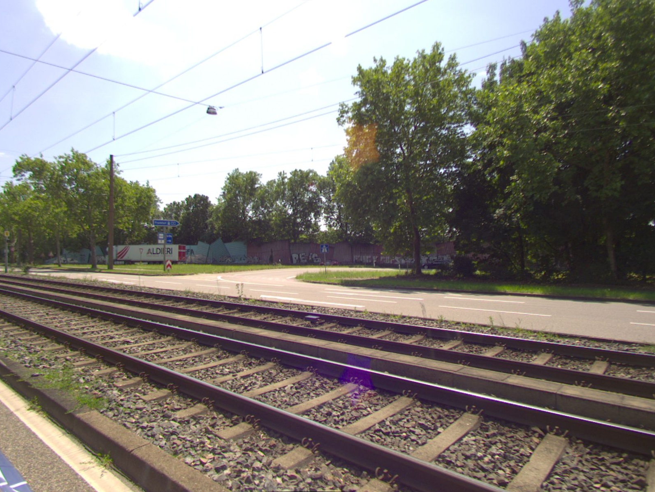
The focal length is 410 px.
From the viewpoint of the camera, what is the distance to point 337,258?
73228 mm

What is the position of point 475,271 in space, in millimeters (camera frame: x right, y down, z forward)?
(10373, 1756, 29229)

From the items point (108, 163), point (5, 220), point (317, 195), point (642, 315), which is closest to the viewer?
point (642, 315)

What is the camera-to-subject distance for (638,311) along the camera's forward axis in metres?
11.2

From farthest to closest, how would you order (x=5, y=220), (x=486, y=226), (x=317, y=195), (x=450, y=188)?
(x=317, y=195), (x=5, y=220), (x=450, y=188), (x=486, y=226)

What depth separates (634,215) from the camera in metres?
21.8

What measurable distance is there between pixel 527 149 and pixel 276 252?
60.3 meters

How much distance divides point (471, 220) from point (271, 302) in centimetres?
1842

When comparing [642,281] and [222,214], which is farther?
[222,214]

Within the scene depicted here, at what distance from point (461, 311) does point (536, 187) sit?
40.5ft

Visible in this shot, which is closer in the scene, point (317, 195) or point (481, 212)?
point (481, 212)

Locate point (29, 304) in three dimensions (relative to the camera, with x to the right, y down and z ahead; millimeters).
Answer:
(-9313, 1760, 12373)

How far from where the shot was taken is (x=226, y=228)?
7709cm

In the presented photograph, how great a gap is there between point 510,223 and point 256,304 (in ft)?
56.8

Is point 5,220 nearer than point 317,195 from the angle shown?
Yes

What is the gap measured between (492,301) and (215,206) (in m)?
71.3

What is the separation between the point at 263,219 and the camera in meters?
77.3

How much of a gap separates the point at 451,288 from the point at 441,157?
37.8 ft

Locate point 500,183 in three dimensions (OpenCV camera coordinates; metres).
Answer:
(11.39, -3.98, 27.47)

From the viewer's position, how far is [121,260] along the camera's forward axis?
255ft

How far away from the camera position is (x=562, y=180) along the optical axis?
78.3 feet

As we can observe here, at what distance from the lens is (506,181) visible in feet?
89.4

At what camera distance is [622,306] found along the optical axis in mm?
12757
